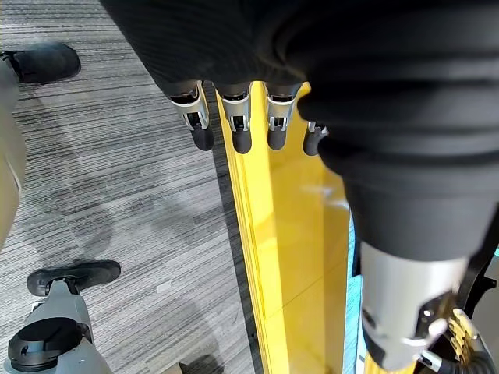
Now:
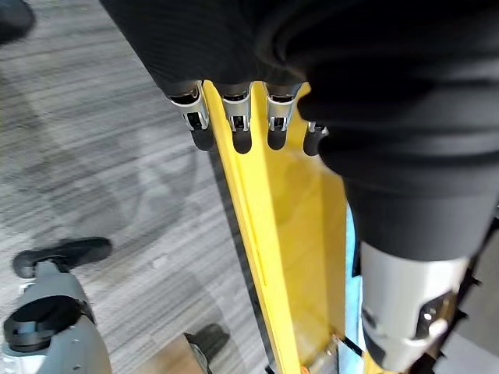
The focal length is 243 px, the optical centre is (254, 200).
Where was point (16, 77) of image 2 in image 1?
[57, 111]
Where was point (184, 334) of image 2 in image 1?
[178, 364]
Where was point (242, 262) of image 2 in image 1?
[242, 292]
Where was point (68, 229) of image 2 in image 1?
[83, 250]
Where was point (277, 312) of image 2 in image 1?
[275, 346]
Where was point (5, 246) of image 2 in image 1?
[24, 263]
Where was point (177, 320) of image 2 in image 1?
[173, 348]
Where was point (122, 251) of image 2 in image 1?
[130, 274]
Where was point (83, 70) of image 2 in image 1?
[117, 108]
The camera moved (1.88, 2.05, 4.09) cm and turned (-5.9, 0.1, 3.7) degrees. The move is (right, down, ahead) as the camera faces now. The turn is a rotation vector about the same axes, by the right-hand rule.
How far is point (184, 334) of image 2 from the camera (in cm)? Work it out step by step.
Same point in image 1: (178, 364)
Lens distortion: small
With the camera's turn undone = (178, 364) rotated by (5.9, -0.1, -3.7) degrees = (192, 334)
Parallax in x = 192 − 184 = 8 px, too small to triangulate
Depth by eye ≈ 85.9 cm
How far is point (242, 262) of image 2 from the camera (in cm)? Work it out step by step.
Same point in image 1: (242, 292)
Lens distortion: small
With the camera's turn undone = (242, 292) rotated by (5.9, -0.1, -3.7) degrees = (247, 265)
Parallax in x = 247 − 242 = 5 px, too small to triangulate
Depth by eye ≈ 93.6 cm
